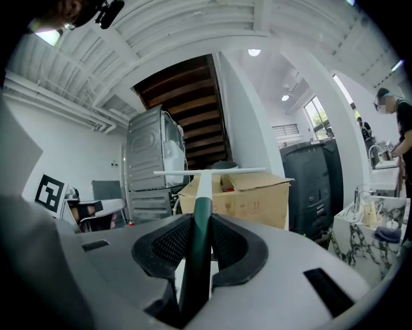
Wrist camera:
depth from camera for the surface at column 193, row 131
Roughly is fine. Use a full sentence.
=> The camera sees the surface at column 193, row 131 at a depth of 192 centimeters.
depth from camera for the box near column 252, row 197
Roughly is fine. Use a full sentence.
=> The camera sees the box near column 252, row 197 at a depth of 37 centimeters.
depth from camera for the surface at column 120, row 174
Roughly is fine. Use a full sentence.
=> The camera sees the surface at column 120, row 174 at a depth of 189 centimeters.
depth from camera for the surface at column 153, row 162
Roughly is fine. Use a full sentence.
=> The camera sees the surface at column 153, row 162 at a depth of 80 centimeters.
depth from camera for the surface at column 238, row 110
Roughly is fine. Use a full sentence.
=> The camera sees the surface at column 238, row 110 at a depth of 108 centimeters.
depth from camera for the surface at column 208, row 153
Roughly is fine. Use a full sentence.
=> The camera sees the surface at column 208, row 153 at a depth of 231 centimeters.
